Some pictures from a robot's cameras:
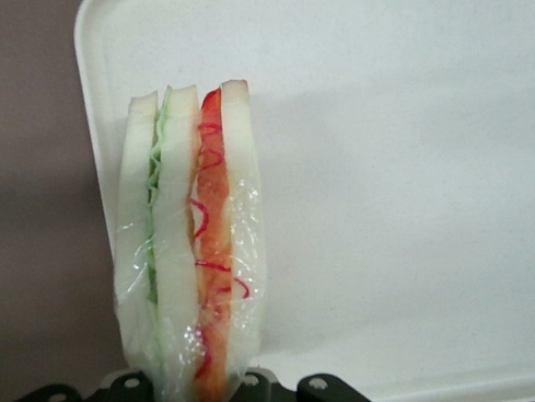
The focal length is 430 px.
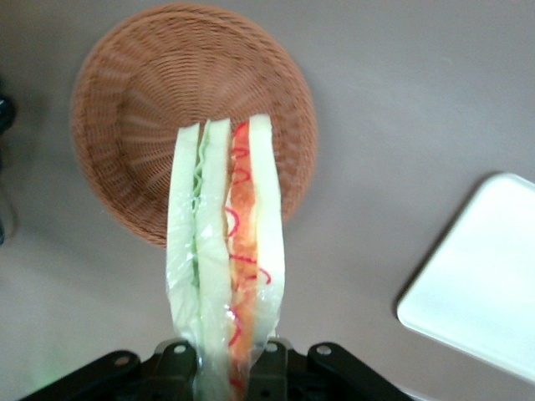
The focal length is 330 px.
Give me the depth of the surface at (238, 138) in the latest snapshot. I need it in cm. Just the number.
15.9
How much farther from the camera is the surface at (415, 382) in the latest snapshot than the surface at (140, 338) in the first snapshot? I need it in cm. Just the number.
43.2
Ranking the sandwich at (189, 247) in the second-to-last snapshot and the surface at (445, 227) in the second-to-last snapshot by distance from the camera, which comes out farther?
surface at (445, 227) in the second-to-last snapshot
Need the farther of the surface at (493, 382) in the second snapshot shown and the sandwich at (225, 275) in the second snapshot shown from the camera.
surface at (493, 382) in the second snapshot shown
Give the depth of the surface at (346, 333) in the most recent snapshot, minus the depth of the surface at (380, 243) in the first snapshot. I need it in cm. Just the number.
27.2
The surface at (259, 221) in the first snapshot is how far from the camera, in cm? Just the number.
12.1
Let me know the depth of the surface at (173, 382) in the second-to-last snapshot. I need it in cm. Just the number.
11.1
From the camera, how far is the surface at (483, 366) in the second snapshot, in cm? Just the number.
52.9
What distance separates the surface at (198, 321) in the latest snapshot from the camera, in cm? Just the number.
12.3
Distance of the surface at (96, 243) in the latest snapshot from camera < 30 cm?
nope
